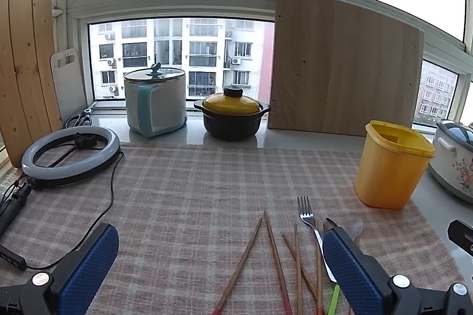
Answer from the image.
hey which is further back, the plaid tablecloth at (x=176, y=208) or the yellow-lidded black pot at (x=231, y=116)
Answer: The yellow-lidded black pot.
Do you know how wide the white-teal cooker at (x=156, y=102) is?
Answer: 15.9cm.
If you stretched a string from the plaid tablecloth at (x=176, y=208) straight to the white-teal cooker at (x=156, y=102), how long would it be?
Answer: 29.0cm.
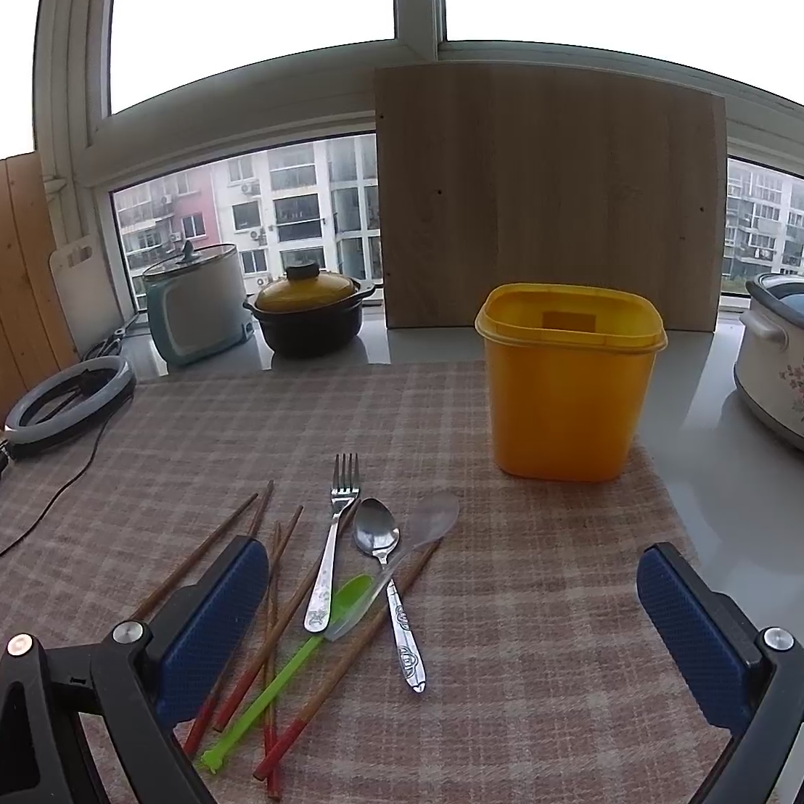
Do you know how wide the open yellow plastic bin at (x=566, y=384) is?
Answer: 12.6cm.
If you stretched a string from the open yellow plastic bin at (x=566, y=384) straight to the metal spoon at (x=376, y=528), how long would it be?
Answer: 18.0cm.
